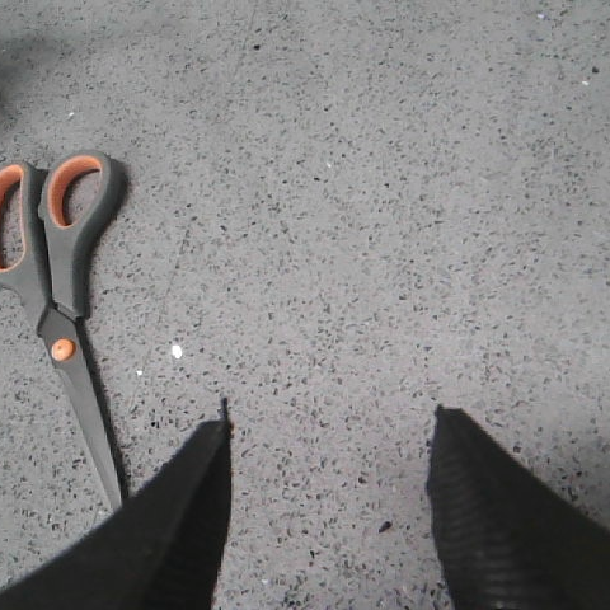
Q: How far do the arm's fingertips sit from the scissors at (50, 273) in inches?
A: My estimate: 9.0 inches.
